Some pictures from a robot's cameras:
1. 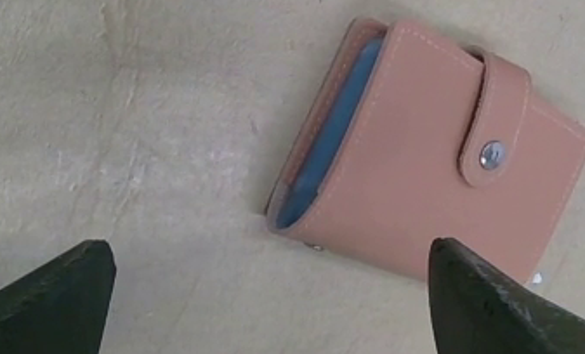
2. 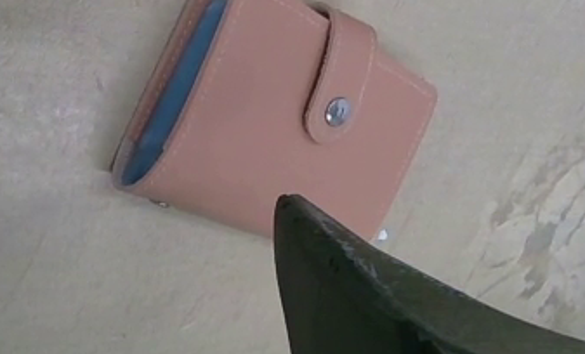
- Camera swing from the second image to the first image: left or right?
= left
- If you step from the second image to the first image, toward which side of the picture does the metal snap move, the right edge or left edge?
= right edge
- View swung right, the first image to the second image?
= yes
